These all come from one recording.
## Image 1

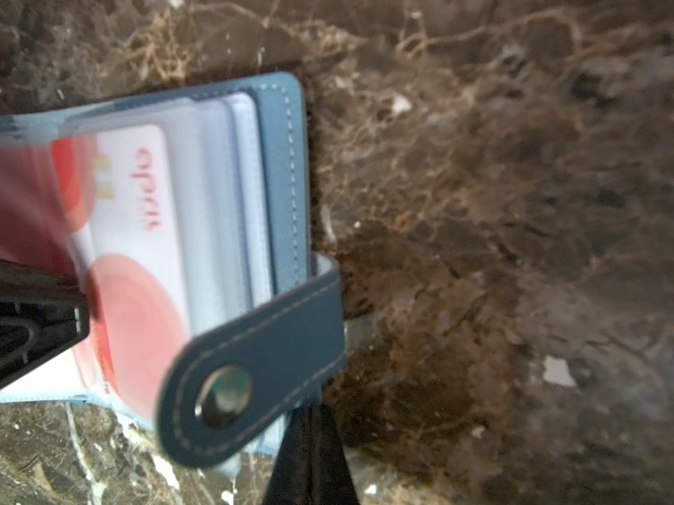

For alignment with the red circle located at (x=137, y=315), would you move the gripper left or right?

left

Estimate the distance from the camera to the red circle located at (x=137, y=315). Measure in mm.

97

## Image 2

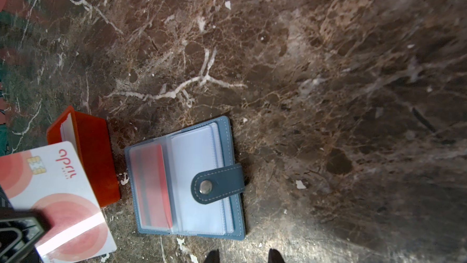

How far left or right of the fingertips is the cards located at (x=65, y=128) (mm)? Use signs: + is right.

-229

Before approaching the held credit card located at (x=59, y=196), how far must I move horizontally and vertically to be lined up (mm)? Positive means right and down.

-131, -6

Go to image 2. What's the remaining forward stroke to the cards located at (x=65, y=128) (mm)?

165

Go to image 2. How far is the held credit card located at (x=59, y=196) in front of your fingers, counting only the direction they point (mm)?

43

